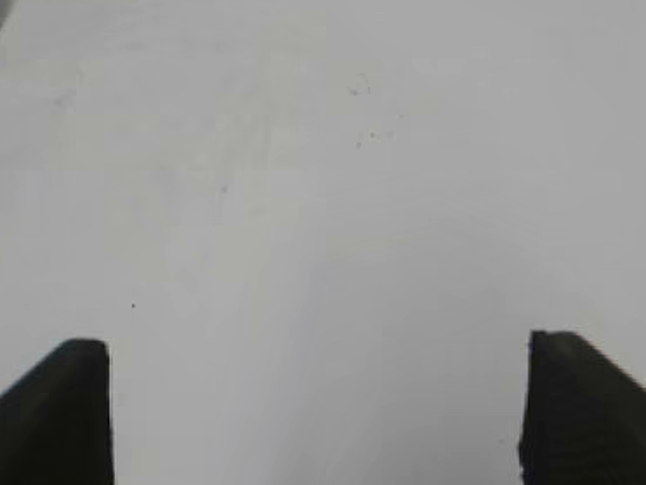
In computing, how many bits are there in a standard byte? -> Eight
Need depth of the surface at <337, 277> from the camera. Answer in cm. -> Around 36.4 centimeters.
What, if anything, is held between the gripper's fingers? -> Nothing
What's the distance to the surface at <466, 308> from the camera position? Answer in cm. -> Estimated at 35.6 centimeters.
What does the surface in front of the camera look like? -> It is a plain, pale grey or white surface with a few small dark specks and faint smudges.
Depth of the table at <466, 98> from the viewer? Answer in cm. -> Approximately 42.8 centimeters.
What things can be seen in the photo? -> Two dark gripper fingers, a pale surface, small specks
